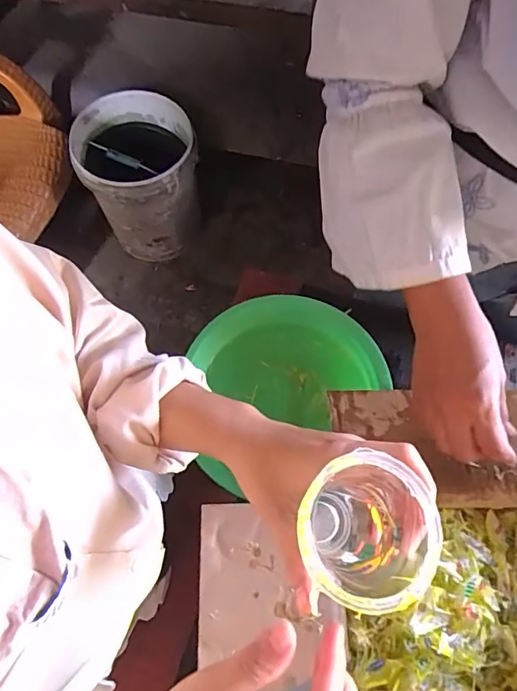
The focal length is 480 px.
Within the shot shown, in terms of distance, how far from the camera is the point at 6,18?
1475 millimetres

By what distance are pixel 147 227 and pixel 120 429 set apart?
105.6 centimetres

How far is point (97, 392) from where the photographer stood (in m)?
0.34

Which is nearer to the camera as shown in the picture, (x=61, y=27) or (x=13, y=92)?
(x=13, y=92)

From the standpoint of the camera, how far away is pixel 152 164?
112.9 centimetres

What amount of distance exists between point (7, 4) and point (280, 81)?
0.96 m

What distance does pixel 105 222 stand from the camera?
133.7 cm

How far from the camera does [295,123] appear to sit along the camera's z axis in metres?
1.16

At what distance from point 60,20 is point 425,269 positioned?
151.7 centimetres

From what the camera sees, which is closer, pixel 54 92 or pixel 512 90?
pixel 512 90

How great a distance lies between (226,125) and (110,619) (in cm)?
121.9

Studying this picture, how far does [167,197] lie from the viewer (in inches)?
45.79

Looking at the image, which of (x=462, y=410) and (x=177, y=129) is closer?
(x=462, y=410)

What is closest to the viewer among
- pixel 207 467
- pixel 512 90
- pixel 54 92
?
pixel 512 90

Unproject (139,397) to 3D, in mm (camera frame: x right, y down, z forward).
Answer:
(-82, 36, 328)

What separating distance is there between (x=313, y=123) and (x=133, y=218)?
504mm

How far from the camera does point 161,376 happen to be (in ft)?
1.09

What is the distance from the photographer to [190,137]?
1218mm

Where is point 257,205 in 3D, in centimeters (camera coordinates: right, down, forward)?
(-0.4, -43.4, 148.0)

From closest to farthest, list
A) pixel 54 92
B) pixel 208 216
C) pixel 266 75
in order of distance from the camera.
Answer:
pixel 266 75 → pixel 54 92 → pixel 208 216

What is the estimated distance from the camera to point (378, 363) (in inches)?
21.38

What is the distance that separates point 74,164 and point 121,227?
0.673ft

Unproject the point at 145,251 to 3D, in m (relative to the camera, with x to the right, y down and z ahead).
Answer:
(-0.326, -0.271, 1.372)
